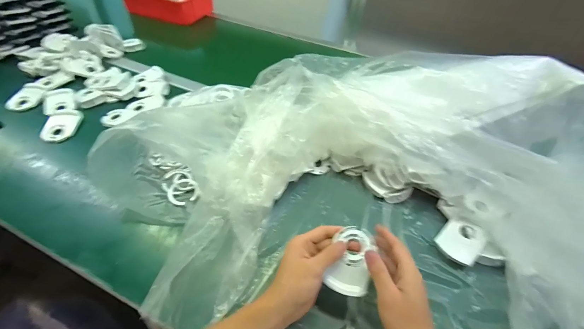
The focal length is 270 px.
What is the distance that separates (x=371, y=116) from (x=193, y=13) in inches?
35.28

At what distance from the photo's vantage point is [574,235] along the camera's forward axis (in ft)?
1.256

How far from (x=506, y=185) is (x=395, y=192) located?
0.188 metres

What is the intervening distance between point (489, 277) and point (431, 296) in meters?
0.107

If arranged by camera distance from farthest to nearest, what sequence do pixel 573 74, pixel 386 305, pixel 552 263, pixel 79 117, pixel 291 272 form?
pixel 79 117
pixel 573 74
pixel 552 263
pixel 291 272
pixel 386 305

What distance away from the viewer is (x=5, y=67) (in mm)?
803

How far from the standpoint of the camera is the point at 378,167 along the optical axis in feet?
1.691

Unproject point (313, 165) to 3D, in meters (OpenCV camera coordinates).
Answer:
(0.041, 0.002, 0.520)

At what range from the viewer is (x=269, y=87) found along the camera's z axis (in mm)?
545

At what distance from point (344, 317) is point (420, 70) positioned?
0.438m

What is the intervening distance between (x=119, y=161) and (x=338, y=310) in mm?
439

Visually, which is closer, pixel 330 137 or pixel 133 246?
pixel 133 246

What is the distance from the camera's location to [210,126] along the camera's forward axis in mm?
573

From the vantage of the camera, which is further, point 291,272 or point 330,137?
point 330,137

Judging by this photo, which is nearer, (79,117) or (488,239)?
(488,239)

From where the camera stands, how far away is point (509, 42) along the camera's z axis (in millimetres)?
1838

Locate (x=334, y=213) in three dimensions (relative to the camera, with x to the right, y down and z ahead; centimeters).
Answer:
(7.5, 8.6, 48.0)

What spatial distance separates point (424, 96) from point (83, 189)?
0.641m

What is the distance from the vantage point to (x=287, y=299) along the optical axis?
1.030ft

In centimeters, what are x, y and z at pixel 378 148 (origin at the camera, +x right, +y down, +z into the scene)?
(16.1, -3.1, 50.7)

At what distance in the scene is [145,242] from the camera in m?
0.425

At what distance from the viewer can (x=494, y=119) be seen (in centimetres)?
46.9

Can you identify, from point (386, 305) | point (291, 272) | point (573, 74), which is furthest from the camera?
point (573, 74)
